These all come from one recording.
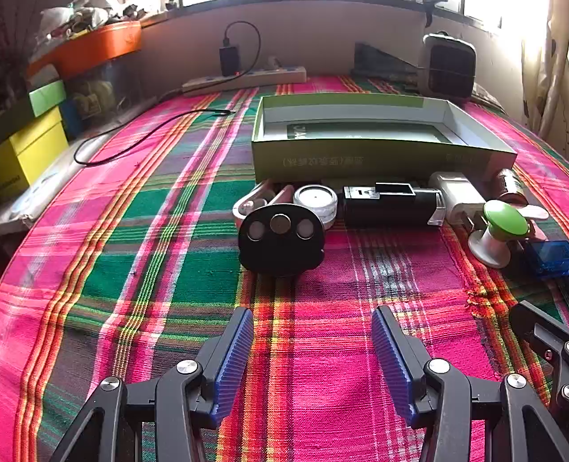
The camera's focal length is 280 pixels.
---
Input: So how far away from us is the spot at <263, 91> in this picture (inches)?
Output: Maybe 18 inches.
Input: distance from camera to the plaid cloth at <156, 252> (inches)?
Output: I'd estimate 7 inches.
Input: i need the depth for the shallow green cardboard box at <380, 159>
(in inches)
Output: Depth: 8 inches.
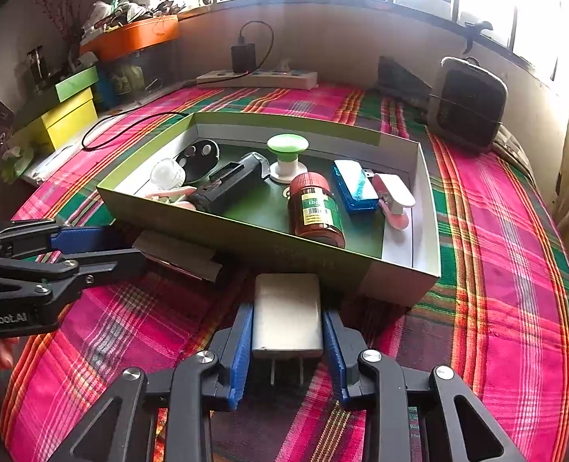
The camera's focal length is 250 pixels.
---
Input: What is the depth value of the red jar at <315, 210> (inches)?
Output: 5 inches or so.
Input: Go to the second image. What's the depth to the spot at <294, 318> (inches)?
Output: 4 inches.
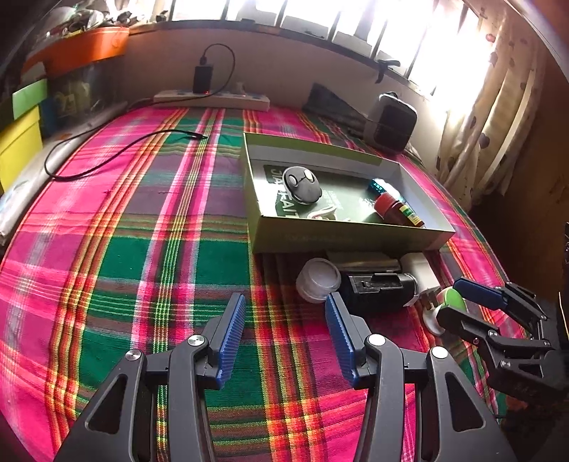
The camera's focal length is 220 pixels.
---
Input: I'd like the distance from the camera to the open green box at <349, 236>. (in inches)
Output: Maybe 6 inches.
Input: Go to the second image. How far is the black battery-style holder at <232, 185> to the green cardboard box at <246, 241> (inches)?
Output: 2 inches or so.
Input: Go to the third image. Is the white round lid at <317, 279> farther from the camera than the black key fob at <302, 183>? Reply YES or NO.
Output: NO
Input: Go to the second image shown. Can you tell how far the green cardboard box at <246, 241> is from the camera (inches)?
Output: Approximately 5 inches.
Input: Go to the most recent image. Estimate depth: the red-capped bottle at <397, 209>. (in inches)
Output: Roughly 8 inches.
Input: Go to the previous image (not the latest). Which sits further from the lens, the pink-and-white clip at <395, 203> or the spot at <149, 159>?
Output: The spot at <149, 159> is further.
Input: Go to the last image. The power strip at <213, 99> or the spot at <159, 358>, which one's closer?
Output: Closer: the spot at <159, 358>
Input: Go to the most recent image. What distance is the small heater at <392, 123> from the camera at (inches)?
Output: Maybe 15 inches.
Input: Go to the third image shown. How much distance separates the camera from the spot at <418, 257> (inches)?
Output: It's roughly 7 inches from the lens.
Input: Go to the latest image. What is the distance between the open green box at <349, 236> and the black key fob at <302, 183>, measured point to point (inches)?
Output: It comes to 3 inches.
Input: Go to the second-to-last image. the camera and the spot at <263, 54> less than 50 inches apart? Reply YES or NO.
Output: YES
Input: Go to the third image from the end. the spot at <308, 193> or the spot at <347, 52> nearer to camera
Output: The spot at <308, 193> is nearer the lens.
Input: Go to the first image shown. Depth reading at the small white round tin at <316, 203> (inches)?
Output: About 6 inches.
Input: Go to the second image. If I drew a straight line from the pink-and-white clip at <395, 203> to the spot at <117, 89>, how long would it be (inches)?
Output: My estimate is 28 inches.
